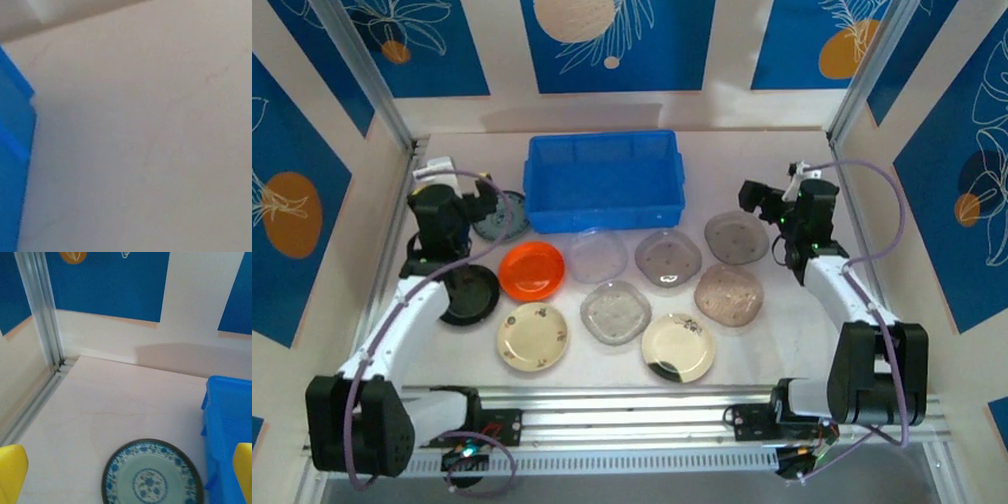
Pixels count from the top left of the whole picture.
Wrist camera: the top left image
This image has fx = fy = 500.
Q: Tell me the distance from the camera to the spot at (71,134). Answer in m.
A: 0.399 m
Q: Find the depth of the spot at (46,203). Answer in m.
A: 0.368 m
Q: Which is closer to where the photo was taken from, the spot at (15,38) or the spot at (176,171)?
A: the spot at (176,171)
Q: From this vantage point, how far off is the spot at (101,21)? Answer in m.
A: 0.475 m
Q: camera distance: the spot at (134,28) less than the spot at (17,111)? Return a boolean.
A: false
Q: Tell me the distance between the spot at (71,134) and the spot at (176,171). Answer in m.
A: 0.101 m
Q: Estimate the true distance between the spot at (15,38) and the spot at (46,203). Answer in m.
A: 0.223 m
